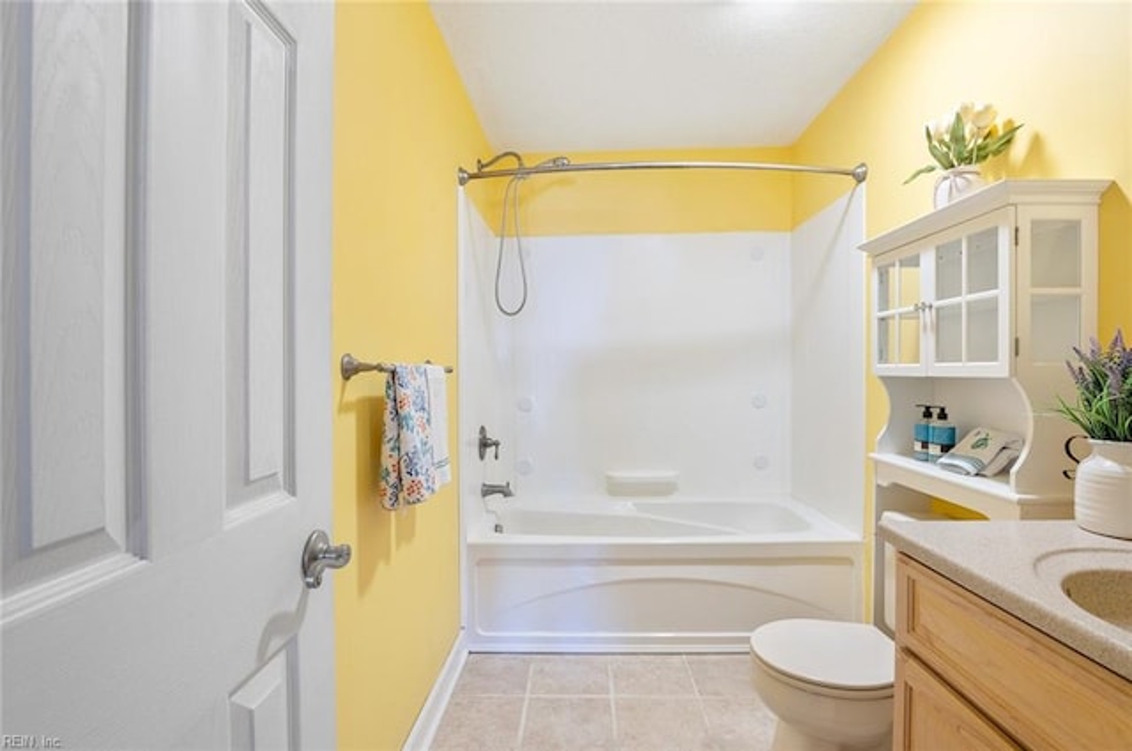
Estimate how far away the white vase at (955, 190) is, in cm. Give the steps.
Edges: (933, 196), (980, 170)
Actual size ≈ 15.8 cm
Apparent size = √((980 - 933)² + (196 - 170)²) = 54 px
Focal length ≈ 480 px
Depth = focal length · actual size / apparent size = 480 · 15.8 / 54 = 140.4 cm
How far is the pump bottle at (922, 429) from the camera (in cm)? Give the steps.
Edges: (925, 405), (919, 460)
Actual size ≈ 18.2 cm
Apparent size = √((925 - 919)² + (460 - 405)²) = 55 px
Depth = focal length · actual size / apparent size = 480 · 18.2 / 55 = 158.8 cm
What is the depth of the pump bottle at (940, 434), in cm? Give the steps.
Edges: (938, 406), (935, 462)
Actual size ≈ 17.4 cm
Apparent size = √((938 - 935)² + (462 - 406)²) = 56 px
Depth = focal length · actual size / apparent size = 480 · 17.4 / 56 = 149.1 cm
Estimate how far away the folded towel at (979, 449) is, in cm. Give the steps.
Edges: (936, 462), (1023, 441)
Actual size ≈ 25.2 cm
Apparent size = √((1023 - 936)² + (462 - 441)²) = 89 px
Depth = focal length · actual size / apparent size = 480 · 25.2 / 89 = 135.9 cm
